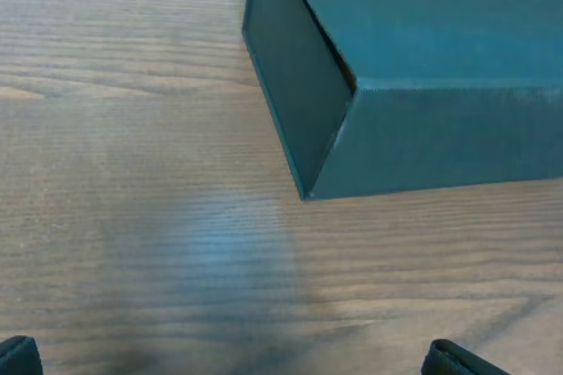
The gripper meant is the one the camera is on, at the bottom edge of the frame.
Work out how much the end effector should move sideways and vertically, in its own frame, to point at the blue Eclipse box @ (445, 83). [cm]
Right by 10.2 cm, then up by 4.2 cm
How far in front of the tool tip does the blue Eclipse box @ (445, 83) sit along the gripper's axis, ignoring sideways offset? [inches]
Roughly 5.0 in
